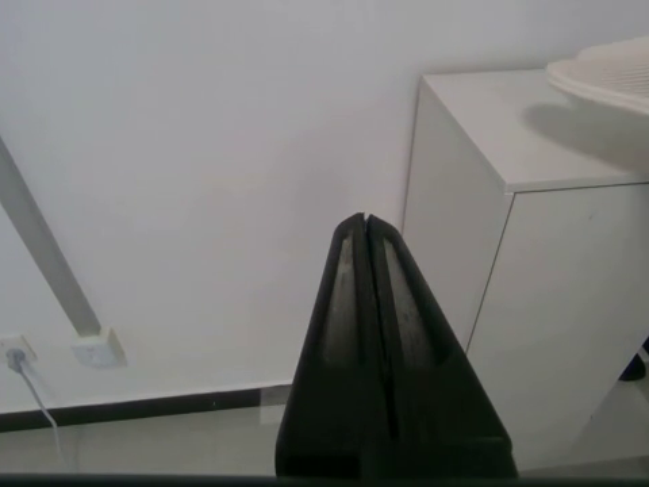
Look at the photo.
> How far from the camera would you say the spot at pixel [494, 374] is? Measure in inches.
Approximately 17.5 inches.
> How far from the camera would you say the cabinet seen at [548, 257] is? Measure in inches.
Approximately 13.3 inches.
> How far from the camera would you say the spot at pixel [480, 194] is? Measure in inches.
Approximately 13.7 inches.
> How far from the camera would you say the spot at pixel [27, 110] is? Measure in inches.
Approximately 18.4 inches.
